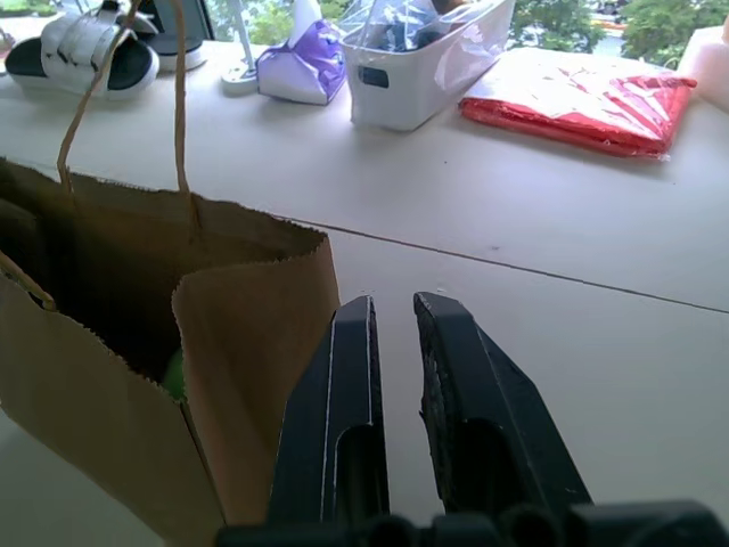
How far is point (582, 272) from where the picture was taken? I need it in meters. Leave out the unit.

0.320

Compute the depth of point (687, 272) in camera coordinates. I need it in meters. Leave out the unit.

0.314

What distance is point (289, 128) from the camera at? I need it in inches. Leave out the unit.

20.4

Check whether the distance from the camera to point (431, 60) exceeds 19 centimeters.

yes

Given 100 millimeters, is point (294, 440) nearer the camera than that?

yes

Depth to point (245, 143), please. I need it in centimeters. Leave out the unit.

49.8

